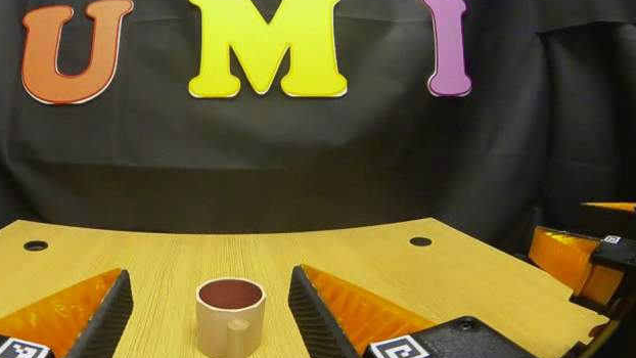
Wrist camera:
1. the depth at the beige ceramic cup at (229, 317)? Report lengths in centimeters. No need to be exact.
28
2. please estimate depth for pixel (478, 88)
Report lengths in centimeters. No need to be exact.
72
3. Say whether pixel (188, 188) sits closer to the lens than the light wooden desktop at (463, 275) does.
no
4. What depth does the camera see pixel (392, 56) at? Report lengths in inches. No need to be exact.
28
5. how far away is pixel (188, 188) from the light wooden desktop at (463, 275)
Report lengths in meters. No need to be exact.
0.57
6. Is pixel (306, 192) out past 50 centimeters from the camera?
yes
